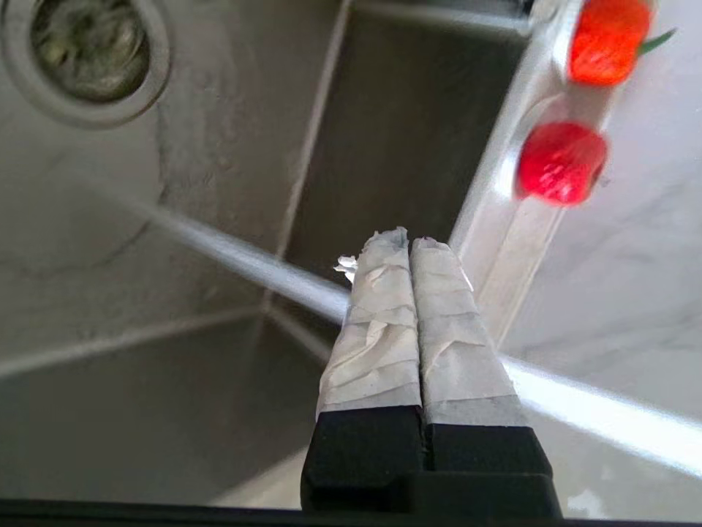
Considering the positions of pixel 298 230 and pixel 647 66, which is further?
pixel 298 230

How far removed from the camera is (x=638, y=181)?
48.4 centimetres

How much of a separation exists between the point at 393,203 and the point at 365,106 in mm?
120

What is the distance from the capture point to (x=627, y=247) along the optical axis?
0.499m

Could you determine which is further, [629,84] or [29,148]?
[629,84]

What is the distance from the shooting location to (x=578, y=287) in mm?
535

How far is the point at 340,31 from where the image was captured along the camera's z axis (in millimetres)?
537

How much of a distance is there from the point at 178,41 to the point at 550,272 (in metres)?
0.453

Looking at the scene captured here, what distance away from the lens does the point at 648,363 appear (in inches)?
19.73

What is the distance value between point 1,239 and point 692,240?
0.610 m

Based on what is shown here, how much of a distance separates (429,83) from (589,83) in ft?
0.515

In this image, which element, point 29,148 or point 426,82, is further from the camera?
point 426,82

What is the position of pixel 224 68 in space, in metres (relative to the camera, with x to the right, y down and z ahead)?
(-0.117, -0.181, 0.446)

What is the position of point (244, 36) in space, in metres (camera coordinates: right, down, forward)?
(-0.099, -0.210, 0.446)

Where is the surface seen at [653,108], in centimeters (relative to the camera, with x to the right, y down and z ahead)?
(30.2, -15.4, 46.8)

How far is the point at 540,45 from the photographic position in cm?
42.9

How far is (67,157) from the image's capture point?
1.227 feet

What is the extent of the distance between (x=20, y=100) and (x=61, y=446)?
0.260m

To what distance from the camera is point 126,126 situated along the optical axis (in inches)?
15.78

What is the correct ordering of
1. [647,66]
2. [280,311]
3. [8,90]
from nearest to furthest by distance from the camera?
[8,90], [647,66], [280,311]

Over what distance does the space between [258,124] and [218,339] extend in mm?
243

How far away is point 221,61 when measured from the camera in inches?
17.31

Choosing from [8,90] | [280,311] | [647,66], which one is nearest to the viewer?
[8,90]
